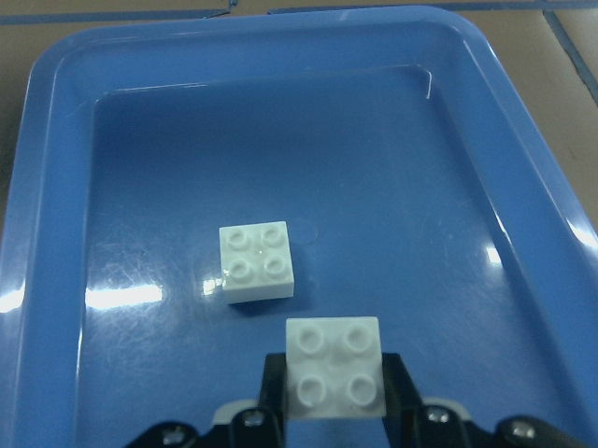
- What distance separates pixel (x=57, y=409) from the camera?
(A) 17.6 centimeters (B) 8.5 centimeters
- A
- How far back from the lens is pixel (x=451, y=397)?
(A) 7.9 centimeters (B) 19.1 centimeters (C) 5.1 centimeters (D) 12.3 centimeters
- B
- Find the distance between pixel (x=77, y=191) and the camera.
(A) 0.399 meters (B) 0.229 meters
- B
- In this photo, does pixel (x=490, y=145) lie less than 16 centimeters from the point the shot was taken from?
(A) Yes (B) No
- B
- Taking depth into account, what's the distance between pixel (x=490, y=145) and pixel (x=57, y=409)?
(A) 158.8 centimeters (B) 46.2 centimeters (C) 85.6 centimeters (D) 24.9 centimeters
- D
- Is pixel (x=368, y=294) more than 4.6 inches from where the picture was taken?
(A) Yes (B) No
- A
